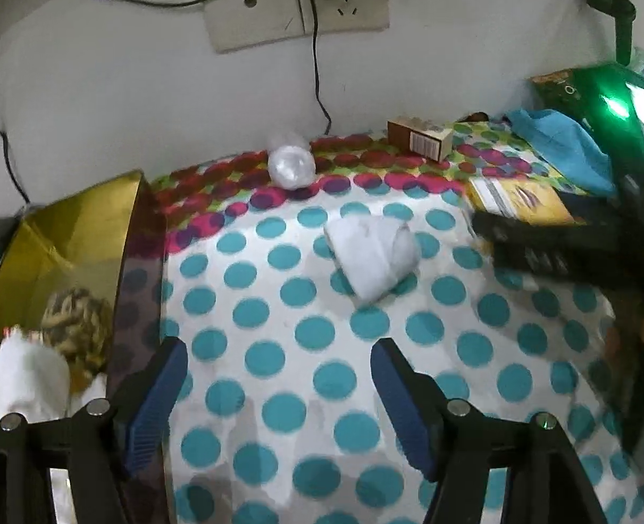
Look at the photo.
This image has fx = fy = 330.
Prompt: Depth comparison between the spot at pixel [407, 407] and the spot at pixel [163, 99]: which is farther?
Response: The spot at pixel [163, 99].

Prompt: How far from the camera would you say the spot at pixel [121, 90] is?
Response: About 24.2 cm.

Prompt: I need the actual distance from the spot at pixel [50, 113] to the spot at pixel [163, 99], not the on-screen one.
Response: About 13.4 cm.

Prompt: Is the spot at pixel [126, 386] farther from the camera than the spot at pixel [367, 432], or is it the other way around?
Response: The spot at pixel [367, 432].

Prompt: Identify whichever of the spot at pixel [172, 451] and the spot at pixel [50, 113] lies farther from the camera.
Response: The spot at pixel [50, 113].

